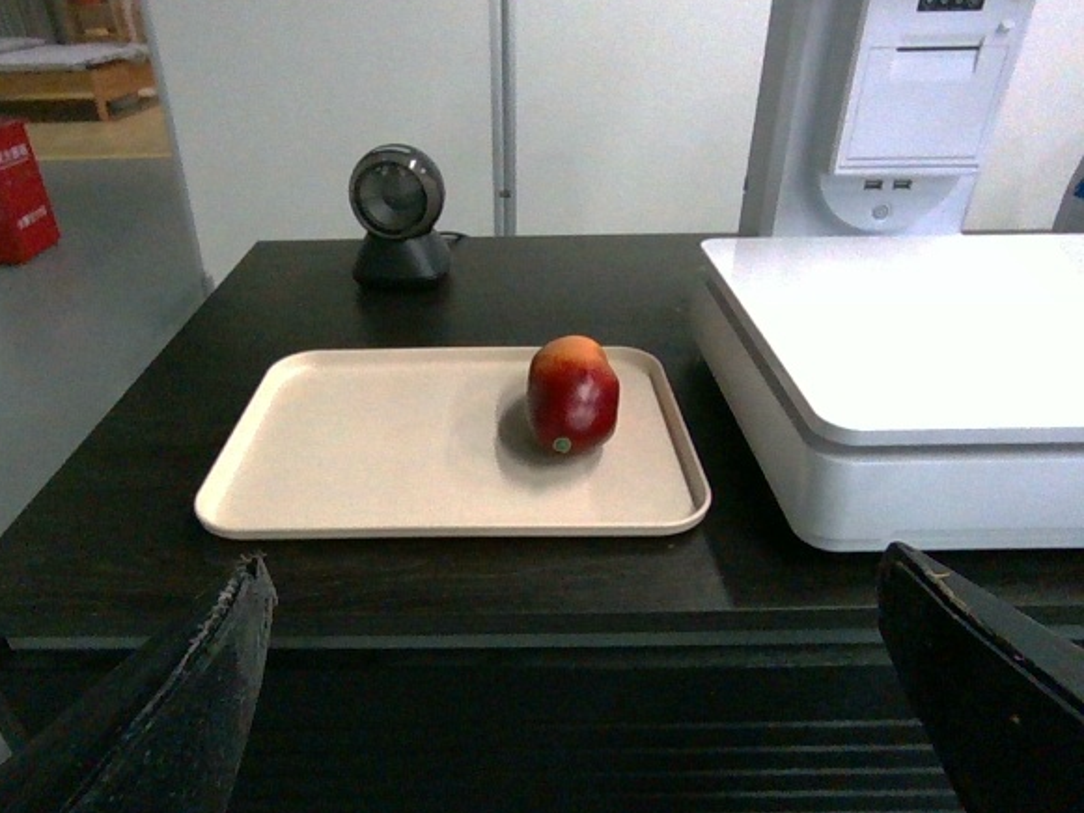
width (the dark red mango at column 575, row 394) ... 6 cm.
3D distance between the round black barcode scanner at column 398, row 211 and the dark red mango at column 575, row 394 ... 35 cm.
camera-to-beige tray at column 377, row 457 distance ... 50 cm.
